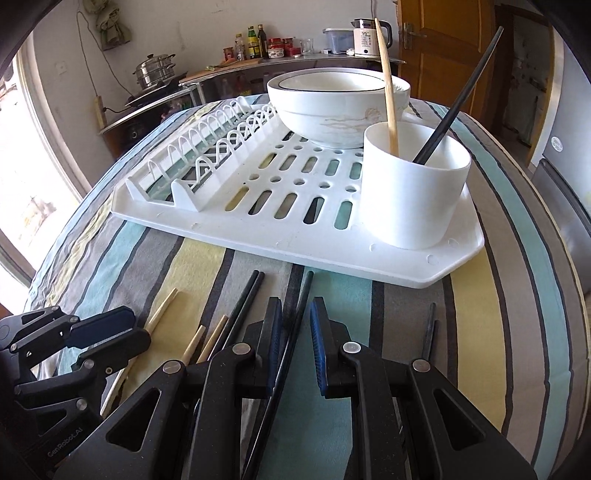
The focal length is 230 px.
What is the distance between the black chopstick at (292,340) and the white cup at (414,196), measured point to point?
Just about 4 in.
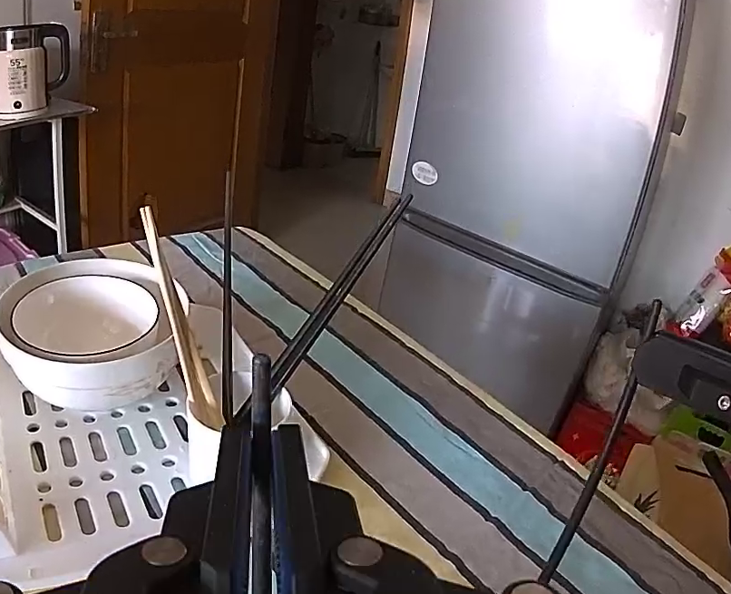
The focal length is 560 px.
What is the distance between the open wooden door at (172,7) and the silver fridge at (535,134), measured point to point?
Just about 46 in.
